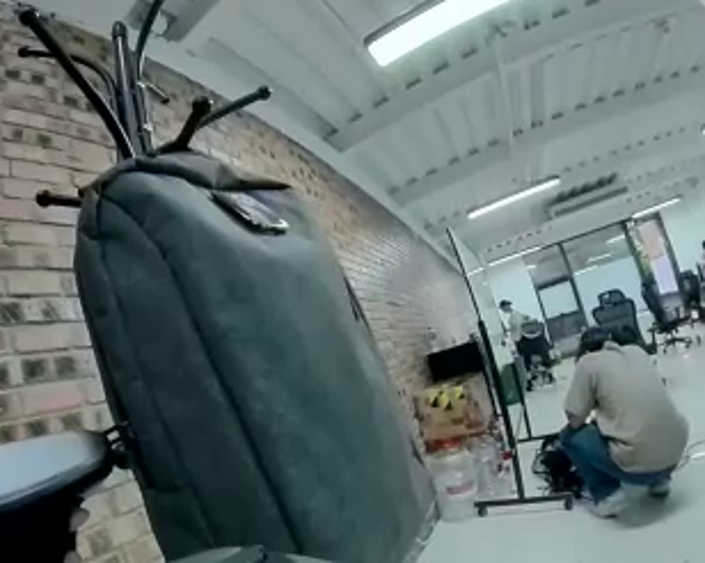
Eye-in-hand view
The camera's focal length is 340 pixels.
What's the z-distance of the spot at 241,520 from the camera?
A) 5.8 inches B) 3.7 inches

A) 5.8 inches

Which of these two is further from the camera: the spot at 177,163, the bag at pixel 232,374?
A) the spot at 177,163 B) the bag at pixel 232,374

A) the spot at 177,163

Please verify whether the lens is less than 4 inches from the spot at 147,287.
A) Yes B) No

B) No

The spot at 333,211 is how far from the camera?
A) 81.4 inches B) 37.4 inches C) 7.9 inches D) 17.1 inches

A) 81.4 inches

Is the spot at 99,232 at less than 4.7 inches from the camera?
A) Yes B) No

B) No

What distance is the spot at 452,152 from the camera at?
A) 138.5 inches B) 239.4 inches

A) 138.5 inches

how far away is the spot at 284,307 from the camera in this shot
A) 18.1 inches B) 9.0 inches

B) 9.0 inches

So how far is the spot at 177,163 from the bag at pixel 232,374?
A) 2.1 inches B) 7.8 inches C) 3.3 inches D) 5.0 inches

B) 7.8 inches

